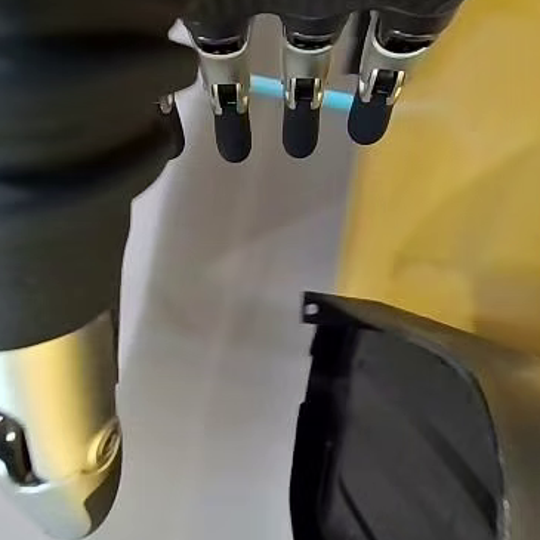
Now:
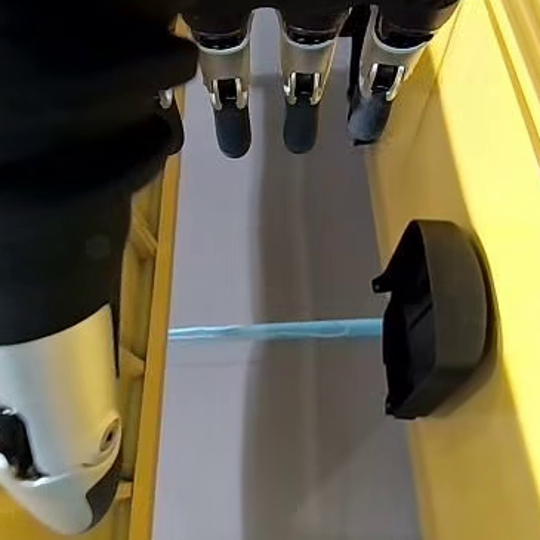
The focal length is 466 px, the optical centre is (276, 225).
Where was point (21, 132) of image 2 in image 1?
on the gripper
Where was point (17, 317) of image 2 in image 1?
on the gripper
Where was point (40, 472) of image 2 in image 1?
on the gripper
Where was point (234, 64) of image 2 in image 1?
on the gripper
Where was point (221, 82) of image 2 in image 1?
on the gripper
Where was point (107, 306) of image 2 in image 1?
on the gripper
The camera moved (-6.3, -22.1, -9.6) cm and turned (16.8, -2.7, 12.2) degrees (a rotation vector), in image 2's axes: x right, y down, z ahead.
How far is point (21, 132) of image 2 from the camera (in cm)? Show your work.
In image 1: it moves with the camera, so can't triangulate
Depth: about 5.3 cm
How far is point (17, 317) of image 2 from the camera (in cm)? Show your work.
In image 1: it moves with the camera, so can't triangulate
Depth: about 6.5 cm
